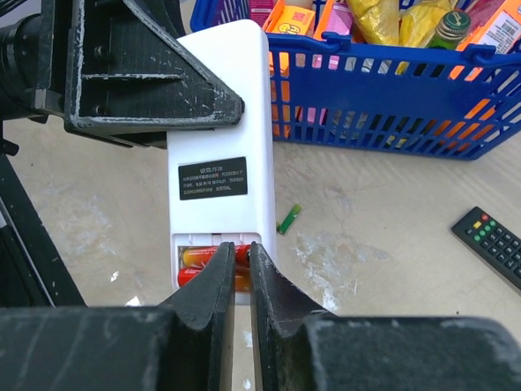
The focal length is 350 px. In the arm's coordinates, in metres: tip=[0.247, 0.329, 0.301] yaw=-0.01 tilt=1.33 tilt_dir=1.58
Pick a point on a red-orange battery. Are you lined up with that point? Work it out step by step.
Red-orange battery: at (195, 258)
Spot straight below the gripper: (242, 250)
Gap right in the picture ≈ -0.024 m
Gap up in the picture ≈ 0.001 m
Picture right, in the arm's axes = (cos(yaw), sin(yaw)) = (cos(-0.01), sin(-0.01)) = (1.000, -0.010)
Picture up, in the arm's axes = (-sin(yaw), cos(yaw)) = (0.010, 1.000)
Move = gap right · picture right + gap up · picture up = -0.024 · (1.000, -0.010) + 0.001 · (0.010, 1.000) = (-0.024, 0.001) m
Goal = tip + move = (0.247, 0.329) + (-0.024, 0.001) = (0.223, 0.330) m
Distance to move = √((-0.024)² + 0.001²) = 0.024 m
Lined up (within 0.02 m)? 0.024 ≥ 0.02, so no
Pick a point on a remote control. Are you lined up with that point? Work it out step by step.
Remote control: at (479, 229)
Spot straight below the gripper: (242, 250)
Gap right in the picture ≈ 0.269 m
Gap up in the picture ≈ 0.113 m
Picture right, in the arm's axes = (cos(yaw), sin(yaw)) = (cos(-0.01), sin(-0.01)) = (1.000, -0.010)
Picture up, in the arm's axes = (-sin(yaw), cos(yaw)) = (0.010, 1.000)
Move = gap right · picture right + gap up · picture up = 0.269 · (1.000, -0.010) + 0.113 · (0.010, 1.000) = (0.270, 0.110) m
Goal = tip + move = (0.247, 0.329) + (0.270, 0.110) = (0.517, 0.439) m
Distance to move = √(0.270² + 0.110²) = 0.292 m
Lined up (within 0.02 m)? 0.292 ≥ 0.02, so no
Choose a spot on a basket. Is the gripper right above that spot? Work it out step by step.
Basket: at (371, 106)
Spot straight below the gripper: (242, 250)
Gap right in the picture ≈ 0.131 m
Gap up in the picture ≈ 0.224 m
Picture right, in the arm's axes = (cos(yaw), sin(yaw)) = (cos(-0.01), sin(-0.01)) = (1.000, -0.010)
Picture up, in the arm's axes = (-sin(yaw), cos(yaw)) = (0.010, 1.000)
Move = gap right · picture right + gap up · picture up = 0.131 · (1.000, -0.010) + 0.224 · (0.010, 1.000) = (0.133, 0.223) m
Goal = tip + move = (0.247, 0.329) + (0.133, 0.223) = (0.380, 0.552) m
Distance to move = √(0.133² + 0.223²) = 0.260 m
Lined up (within 0.02 m)? 0.260 ≥ 0.02, so no
